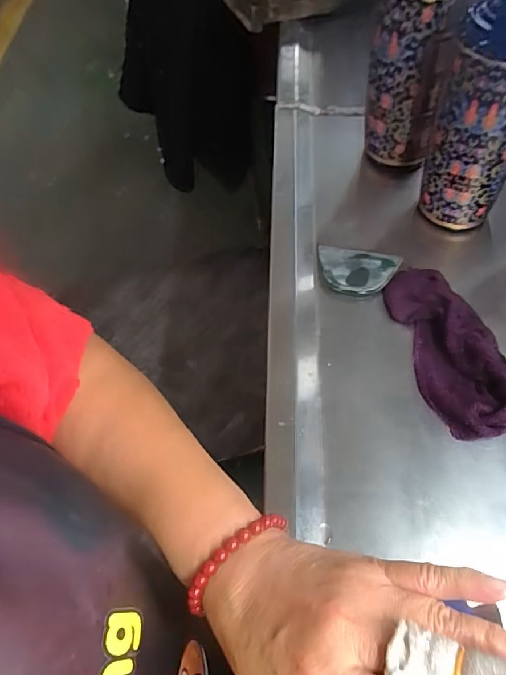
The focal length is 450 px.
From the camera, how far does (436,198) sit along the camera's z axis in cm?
46.2

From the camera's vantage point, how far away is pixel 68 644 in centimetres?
17.1

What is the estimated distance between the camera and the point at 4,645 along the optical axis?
0.156 m

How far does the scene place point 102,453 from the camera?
0.885ft

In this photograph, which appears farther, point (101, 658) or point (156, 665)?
point (156, 665)

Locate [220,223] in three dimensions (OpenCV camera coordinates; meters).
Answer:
(-0.073, -0.304, 1.434)

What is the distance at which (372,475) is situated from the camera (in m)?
0.318

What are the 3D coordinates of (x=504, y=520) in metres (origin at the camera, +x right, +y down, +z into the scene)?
(0.184, 0.133, 0.287)

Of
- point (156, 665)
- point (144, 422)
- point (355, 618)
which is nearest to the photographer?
point (355, 618)

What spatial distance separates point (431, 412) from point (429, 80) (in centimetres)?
32.5

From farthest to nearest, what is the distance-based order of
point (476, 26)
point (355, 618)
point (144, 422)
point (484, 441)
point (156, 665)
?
point (476, 26) > point (484, 441) > point (144, 422) > point (156, 665) > point (355, 618)

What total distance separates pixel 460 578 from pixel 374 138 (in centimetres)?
47.7

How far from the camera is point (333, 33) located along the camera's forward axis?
0.740 m

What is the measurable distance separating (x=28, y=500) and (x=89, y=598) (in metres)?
0.048

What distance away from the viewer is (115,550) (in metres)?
0.208

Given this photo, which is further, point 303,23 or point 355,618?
point 303,23

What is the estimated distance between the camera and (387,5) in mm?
448

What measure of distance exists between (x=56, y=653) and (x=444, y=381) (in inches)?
12.34

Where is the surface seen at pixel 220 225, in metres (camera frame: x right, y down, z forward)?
(-0.074, -0.299, 1.442)

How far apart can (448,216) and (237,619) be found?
0.424 meters

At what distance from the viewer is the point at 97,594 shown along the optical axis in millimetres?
189

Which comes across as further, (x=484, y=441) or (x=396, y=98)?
(x=396, y=98)

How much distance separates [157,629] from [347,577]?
0.101 m
